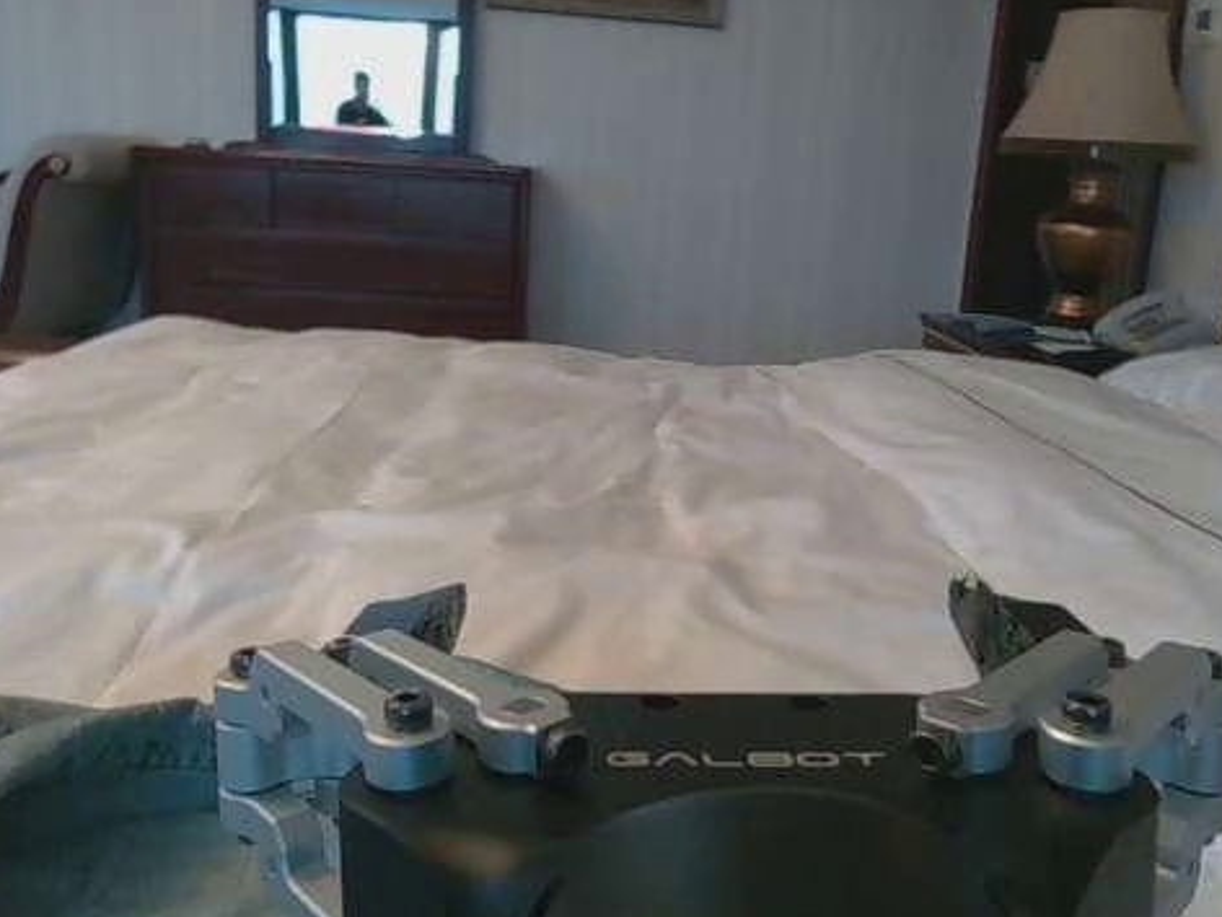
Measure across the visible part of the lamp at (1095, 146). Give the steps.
True size ≈ 58.6 cm
Opposite edges: (1043, 257), (1159, 14)
Size in pixels = sqrt((1159 - 1043)^2 + (257 - 14)^2) = 269 px
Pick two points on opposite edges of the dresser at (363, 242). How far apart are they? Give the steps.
True size ≈ 114.3 cm
Opposite edges: (142, 231), (527, 251)
Size in pixels = sqrt((527 - 142)^2 + (251 - 231)^2) = 386 px
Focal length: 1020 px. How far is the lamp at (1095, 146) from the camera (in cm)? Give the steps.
Distance = focal length * true size / size in pixels = 1020 * 58.6 / 269 = 222.2 cm
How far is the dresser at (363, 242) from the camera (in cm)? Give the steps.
Distance = focal length * true size / size in pixels = 1020 * 114.3 / 386 = 302.0 cm
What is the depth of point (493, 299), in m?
3.12
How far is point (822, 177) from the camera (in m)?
3.62
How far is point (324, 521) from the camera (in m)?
0.81
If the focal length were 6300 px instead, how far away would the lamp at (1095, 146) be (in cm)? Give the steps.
Distance = focal length * true size / size in pixels = 6300 * 58.6 / 269 = 1372.4 cm
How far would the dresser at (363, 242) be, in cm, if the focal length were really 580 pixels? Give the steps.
Distance = focal length * true size / size in pixels = 580 * 114.3 / 386 = 171.7 cm
